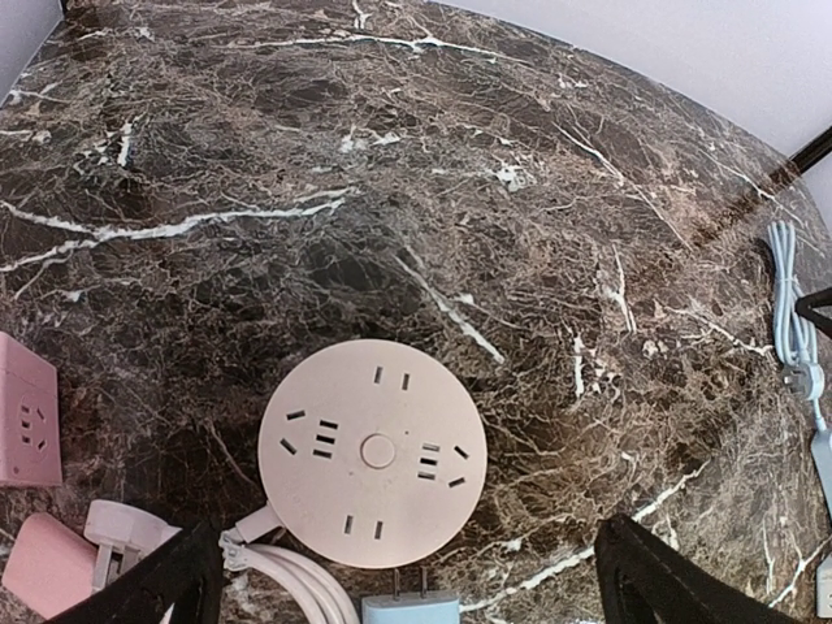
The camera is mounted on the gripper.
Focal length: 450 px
Question: After turning this image a quarter turn counterclockwise, is the small blue plug seen at (410, 609) below or above the square pink socket block seen at (26, 427)?
[A] below [B] above
Answer: B

Question: Told to pick the object farther left in the photo, which should the robot choose: the square pink socket block seen at (26, 427) or the small blue plug seen at (410, 609)?
[A] the small blue plug [B] the square pink socket block
Answer: B

